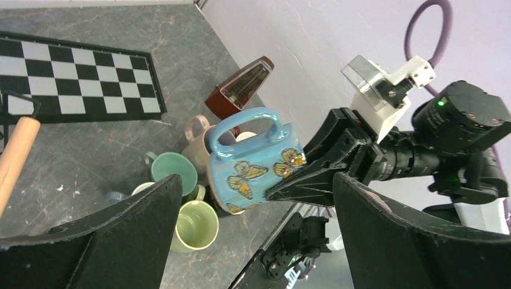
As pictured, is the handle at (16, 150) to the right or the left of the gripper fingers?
Left.
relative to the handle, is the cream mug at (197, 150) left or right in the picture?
Right.
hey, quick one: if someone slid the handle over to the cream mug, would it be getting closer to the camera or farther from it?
Farther.
